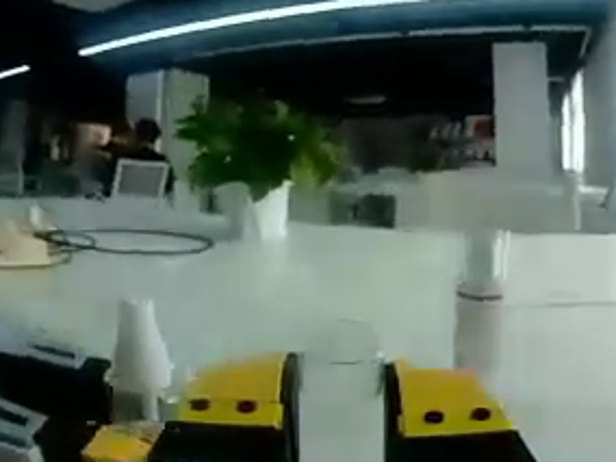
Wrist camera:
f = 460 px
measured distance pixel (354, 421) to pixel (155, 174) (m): 3.25
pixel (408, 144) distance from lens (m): 4.76
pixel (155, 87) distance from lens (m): 5.07
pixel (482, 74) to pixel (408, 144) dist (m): 1.14
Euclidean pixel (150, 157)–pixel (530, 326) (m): 3.24
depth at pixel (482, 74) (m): 4.55
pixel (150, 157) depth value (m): 3.29
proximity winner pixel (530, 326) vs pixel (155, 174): pixel (530, 326)
